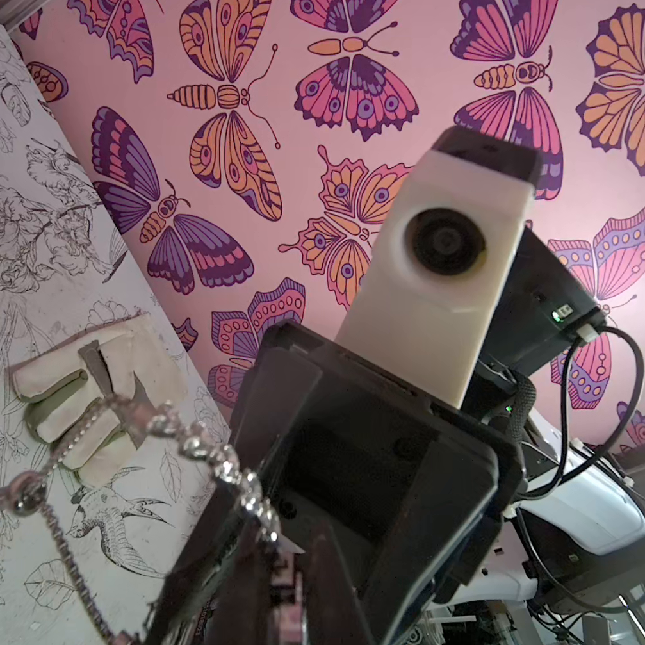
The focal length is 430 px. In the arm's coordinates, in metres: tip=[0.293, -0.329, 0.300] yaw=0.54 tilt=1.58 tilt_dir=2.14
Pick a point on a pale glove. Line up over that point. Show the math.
Pale glove: at (55, 383)
Where the gripper would land: left of the picture
Offset right in the picture ≈ 0.024 m
Offset up in the picture ≈ 0.283 m
Picture right, in the arm's axes = (cos(yaw), sin(yaw)) = (cos(0.54), sin(0.54)) = (0.858, 0.514)
Picture up, in the arm's axes = (-sin(yaw), cos(yaw)) = (-0.514, 0.858)
Move = offset right * picture right + offset up * picture up = 0.024 * (0.858, 0.514) + 0.283 * (-0.514, 0.858) = (-0.125, 0.255) m
Goal = tip + move = (0.293, -0.329) + (-0.125, 0.255) = (0.168, -0.074) m
Length of the move = sqrt((-0.125)^2 + 0.255^2) = 0.284 m
Already lined up (within 0.02 m)? 0.284 >= 0.02, so no
